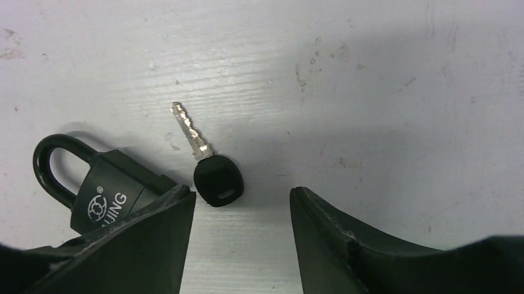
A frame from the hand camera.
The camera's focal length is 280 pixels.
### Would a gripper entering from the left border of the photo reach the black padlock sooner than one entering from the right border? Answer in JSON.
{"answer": "yes"}

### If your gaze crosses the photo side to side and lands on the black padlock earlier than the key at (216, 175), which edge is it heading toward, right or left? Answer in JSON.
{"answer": "right"}

